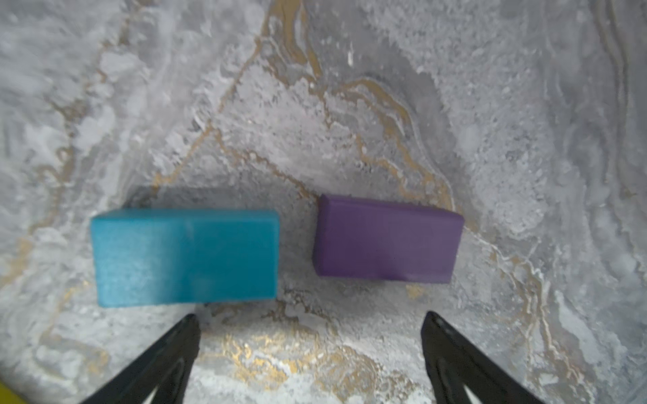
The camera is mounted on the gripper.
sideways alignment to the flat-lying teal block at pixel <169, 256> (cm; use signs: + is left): +4.9
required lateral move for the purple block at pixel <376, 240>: right
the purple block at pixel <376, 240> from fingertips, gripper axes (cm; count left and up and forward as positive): (-2.4, +3.2, +1.3)
